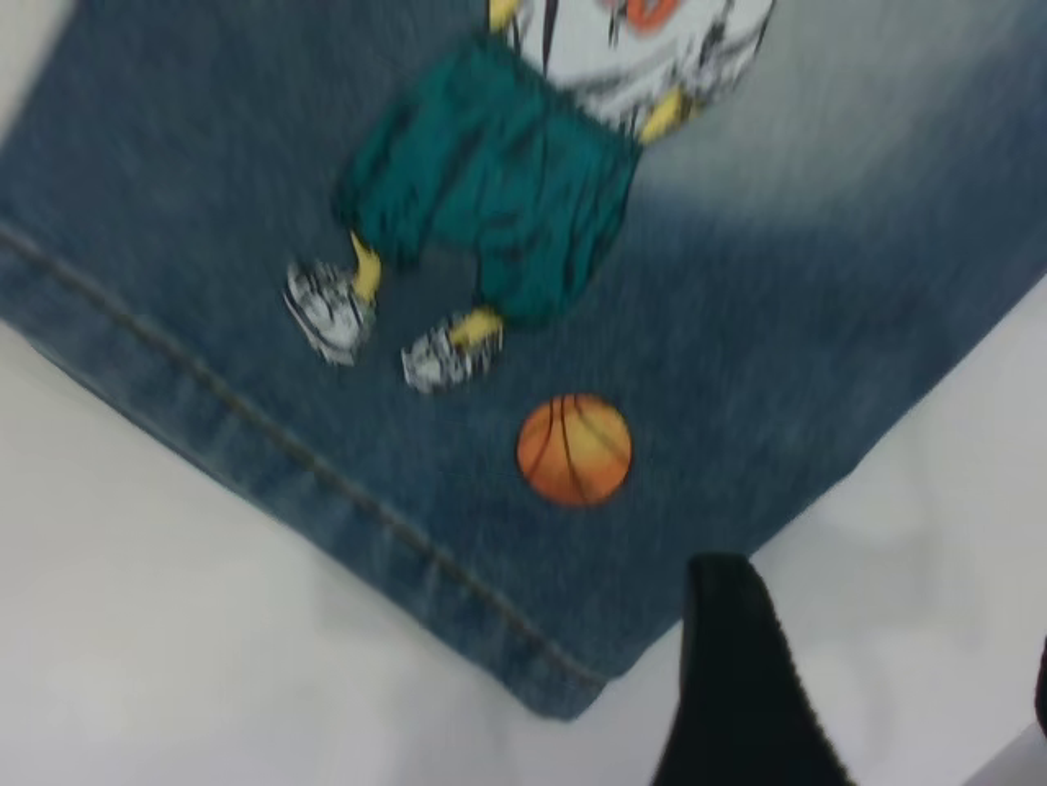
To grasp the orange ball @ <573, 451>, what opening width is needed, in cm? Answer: 2.8 cm.
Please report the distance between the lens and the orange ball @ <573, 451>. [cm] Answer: 24.6 cm.
